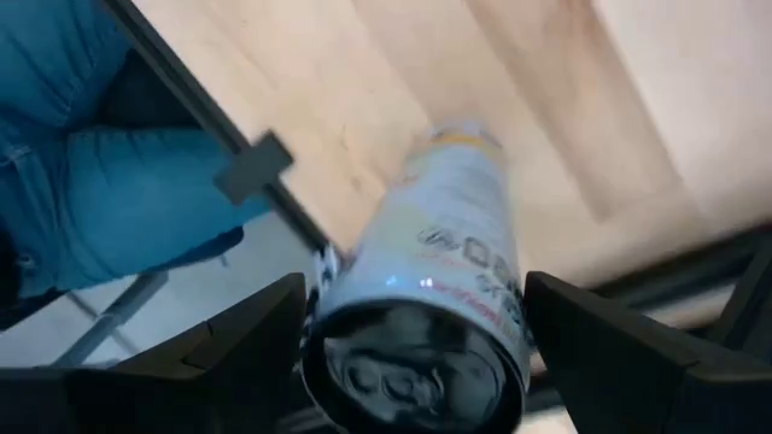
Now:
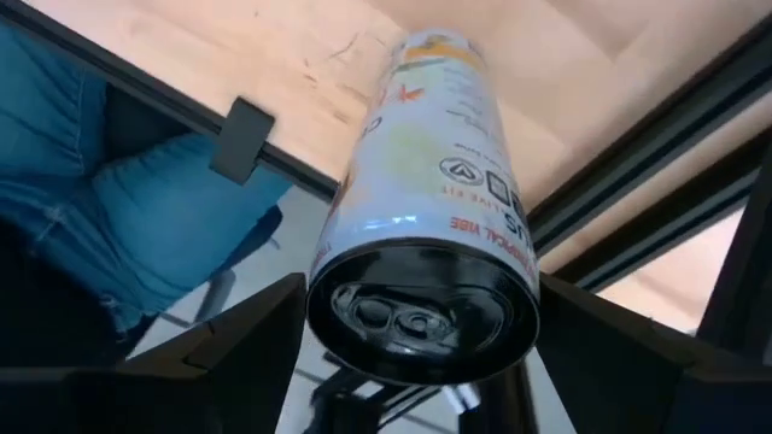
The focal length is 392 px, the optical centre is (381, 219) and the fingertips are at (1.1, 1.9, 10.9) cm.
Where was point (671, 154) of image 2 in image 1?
[636, 312]
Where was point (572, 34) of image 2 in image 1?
[568, 186]
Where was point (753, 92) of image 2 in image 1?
[698, 292]
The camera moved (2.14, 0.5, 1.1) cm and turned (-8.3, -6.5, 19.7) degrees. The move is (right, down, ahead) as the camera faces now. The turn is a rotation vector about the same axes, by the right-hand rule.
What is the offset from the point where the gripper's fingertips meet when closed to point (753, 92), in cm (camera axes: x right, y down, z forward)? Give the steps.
In image 1: (698, 292)
Lens distortion: small, but there's too little parallax to triangulate reliably
Depth ≈ 16.9 cm
Right of the camera ≈ 16.2 cm
Down from the camera ≈ -5.6 cm
Offset = (right, down, depth) − fingertips = (16.2, -5.6, 16.9) − (1.1, 1.9, 10.9) = (15.1, -7.5, 6.0) cm
Between the fingers? no
